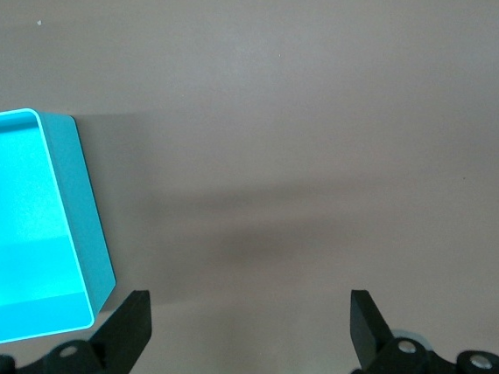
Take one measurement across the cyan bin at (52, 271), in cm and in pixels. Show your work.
True span ≈ 33.6 cm
Opposite edges: (52, 114), (52, 333)
Apparent span = 333 − 114 = 219 px
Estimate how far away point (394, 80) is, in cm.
55.1
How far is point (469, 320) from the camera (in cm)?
64.0
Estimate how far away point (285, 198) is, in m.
0.581
